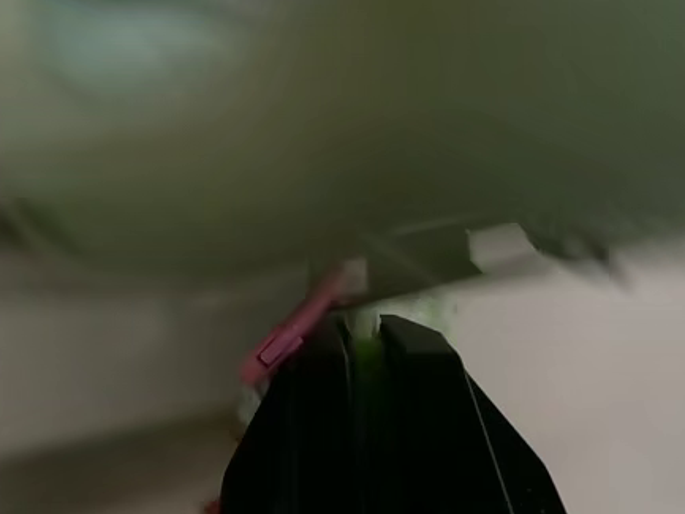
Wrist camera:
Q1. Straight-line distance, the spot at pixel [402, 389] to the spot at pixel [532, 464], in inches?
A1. roughly 0.6 in

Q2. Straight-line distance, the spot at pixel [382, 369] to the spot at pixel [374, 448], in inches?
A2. roughly 0.5 in

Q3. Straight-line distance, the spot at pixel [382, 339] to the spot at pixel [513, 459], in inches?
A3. roughly 1.0 in

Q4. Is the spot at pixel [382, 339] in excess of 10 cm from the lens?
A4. no

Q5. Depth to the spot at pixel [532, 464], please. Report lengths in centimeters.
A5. roughly 6.7 cm

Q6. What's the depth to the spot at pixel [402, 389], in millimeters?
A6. roughly 74 mm

